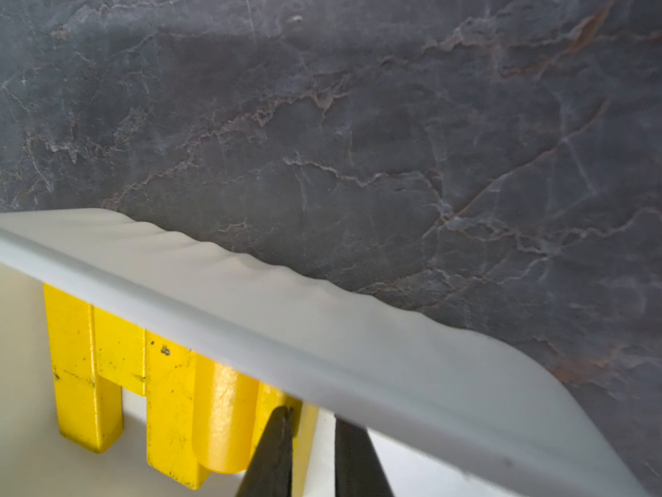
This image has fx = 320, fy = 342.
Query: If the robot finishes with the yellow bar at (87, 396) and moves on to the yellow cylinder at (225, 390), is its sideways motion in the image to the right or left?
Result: right
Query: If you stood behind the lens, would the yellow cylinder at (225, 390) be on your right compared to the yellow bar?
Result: yes
